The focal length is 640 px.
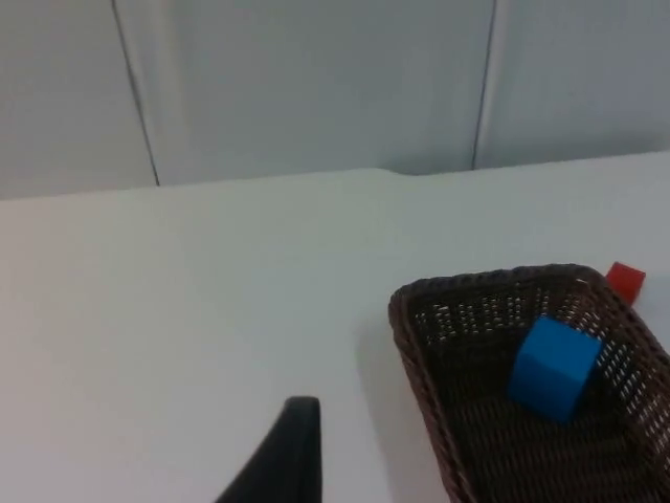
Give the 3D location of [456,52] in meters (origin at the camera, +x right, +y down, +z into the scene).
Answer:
(0.134, -0.239, 0.735)

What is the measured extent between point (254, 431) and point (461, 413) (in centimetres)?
16.2

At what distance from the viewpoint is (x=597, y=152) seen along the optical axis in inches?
34.15

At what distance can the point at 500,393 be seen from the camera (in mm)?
521

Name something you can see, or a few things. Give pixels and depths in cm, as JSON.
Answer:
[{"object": "blue cube", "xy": [552, 366], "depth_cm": 47.2}]

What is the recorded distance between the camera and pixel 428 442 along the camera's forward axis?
1.616ft

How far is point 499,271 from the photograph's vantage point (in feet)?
1.80

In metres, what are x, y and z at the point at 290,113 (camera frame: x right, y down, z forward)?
(-0.057, -0.174, 0.748)

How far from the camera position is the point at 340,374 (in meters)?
0.55

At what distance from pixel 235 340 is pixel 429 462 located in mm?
204

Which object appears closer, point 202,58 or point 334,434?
point 334,434

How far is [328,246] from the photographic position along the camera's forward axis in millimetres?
685

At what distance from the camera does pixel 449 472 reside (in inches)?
15.82

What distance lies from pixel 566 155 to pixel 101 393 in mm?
647

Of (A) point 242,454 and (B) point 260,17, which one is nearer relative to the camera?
(A) point 242,454

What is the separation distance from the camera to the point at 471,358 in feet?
1.80

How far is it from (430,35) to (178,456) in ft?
1.67
